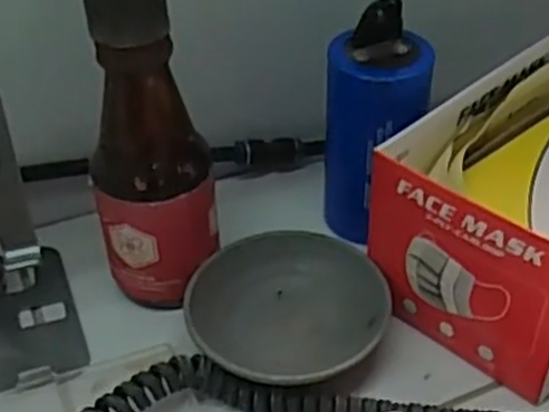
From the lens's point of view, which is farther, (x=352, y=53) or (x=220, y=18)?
(x=220, y=18)

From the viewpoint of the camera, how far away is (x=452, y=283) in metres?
0.353

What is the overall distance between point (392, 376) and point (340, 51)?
15.1cm

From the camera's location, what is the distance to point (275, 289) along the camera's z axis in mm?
400

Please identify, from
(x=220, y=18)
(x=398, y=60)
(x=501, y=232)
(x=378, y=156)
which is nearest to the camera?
(x=501, y=232)

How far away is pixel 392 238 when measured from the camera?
0.369 m

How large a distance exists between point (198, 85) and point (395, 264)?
21.0 cm

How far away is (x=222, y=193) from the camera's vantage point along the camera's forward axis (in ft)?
1.599

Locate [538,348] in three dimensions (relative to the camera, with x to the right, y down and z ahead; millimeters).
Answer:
(109, 59, 337)

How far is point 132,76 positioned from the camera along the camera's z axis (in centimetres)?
34.4

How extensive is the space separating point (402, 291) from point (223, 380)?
0.092 m

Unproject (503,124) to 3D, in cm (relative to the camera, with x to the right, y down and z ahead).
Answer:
(11.9, -4.2, 42.7)

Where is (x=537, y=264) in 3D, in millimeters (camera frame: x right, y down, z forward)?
(102, 22, 316)

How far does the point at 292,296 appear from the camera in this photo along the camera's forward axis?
1.312ft

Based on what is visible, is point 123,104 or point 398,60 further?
point 398,60

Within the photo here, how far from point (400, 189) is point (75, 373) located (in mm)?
163

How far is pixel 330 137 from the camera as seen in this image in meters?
0.414

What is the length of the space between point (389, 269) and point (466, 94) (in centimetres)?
9.3

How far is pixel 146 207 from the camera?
1.198ft

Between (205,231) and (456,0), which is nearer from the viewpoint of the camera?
(205,231)

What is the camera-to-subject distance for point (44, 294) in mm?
416

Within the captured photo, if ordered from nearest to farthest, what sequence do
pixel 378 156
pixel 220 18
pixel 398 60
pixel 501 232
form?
pixel 501 232, pixel 378 156, pixel 398 60, pixel 220 18
